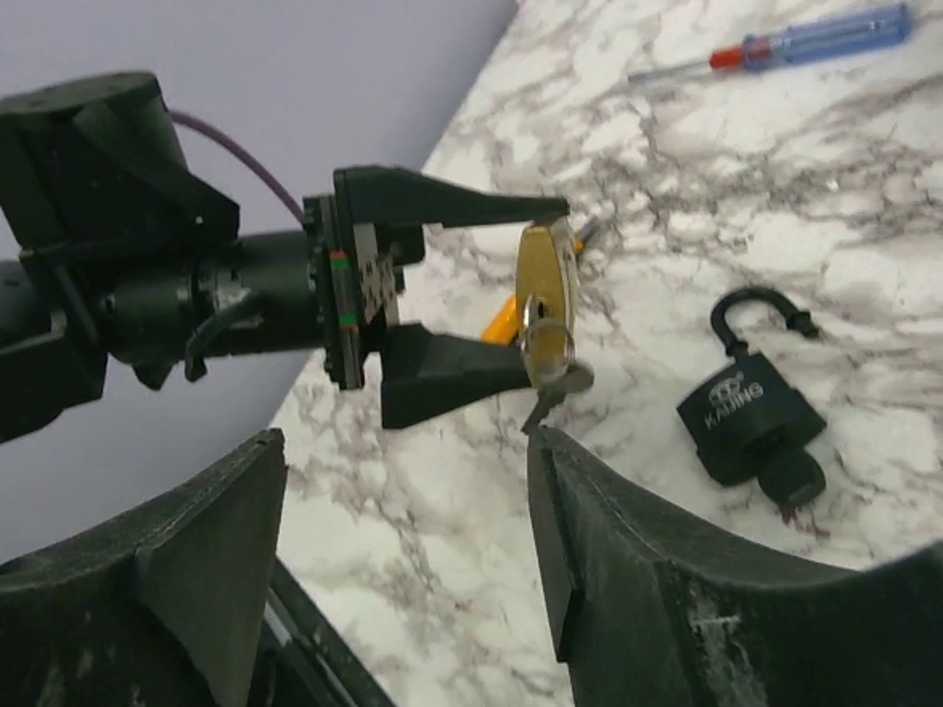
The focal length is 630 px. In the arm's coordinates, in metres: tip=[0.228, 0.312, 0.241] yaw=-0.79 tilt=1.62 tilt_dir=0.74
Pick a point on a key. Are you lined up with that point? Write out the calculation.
Key: pixel (577, 380)
Where the gripper would land, going straight down: (766, 674)
Offset right in the picture ≈ 0.012 m, ignoring height (the point only appears left of the landing spot because of the viewpoint)
Offset up in the picture ≈ 0.061 m
Picture right, in the arm's axes = (cos(yaw), sin(yaw)) = (cos(-0.79), sin(-0.79)) = (0.704, -0.710)
Picture up, in the arm's axes = (-sin(yaw), cos(yaw)) = (0.710, 0.704)
Move = offset right · picture right + offset up · picture up = 0.012 · (0.704, -0.710) + 0.061 · (0.710, 0.704) = (0.052, 0.034) m
Target = tip + move = (0.228, 0.312) + (0.052, 0.034) = (0.280, 0.346) m
Length of the move = √(0.052² + 0.034²) = 0.062 m
Lined up (within 0.02 m)? 0.062 ≥ 0.02, so no
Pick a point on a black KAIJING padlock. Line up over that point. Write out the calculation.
Black KAIJING padlock: pixel (752, 425)
Where the gripper would land, going straight down: (766, 674)
Offset right in the picture ≈ 0.041 m, ignoring height (the point only appears left of the landing spot because of the viewpoint)
Offset up in the picture ≈ 0.094 m
Picture right, in the arm's axes = (cos(yaw), sin(yaw)) = (cos(-0.79), sin(-0.79)) = (0.704, -0.710)
Picture up, in the arm's axes = (-sin(yaw), cos(yaw)) = (0.710, 0.704)
Move = offset right · picture right + offset up · picture up = 0.041 · (0.704, -0.710) + 0.094 · (0.710, 0.704) = (0.096, 0.037) m
Target = tip + move = (0.228, 0.312) + (0.096, 0.037) = (0.324, 0.349) m
Length of the move = √(0.096² + 0.037²) = 0.103 m
Lined up before the move (within 0.02 m)? 0.103 ≥ 0.02, so no
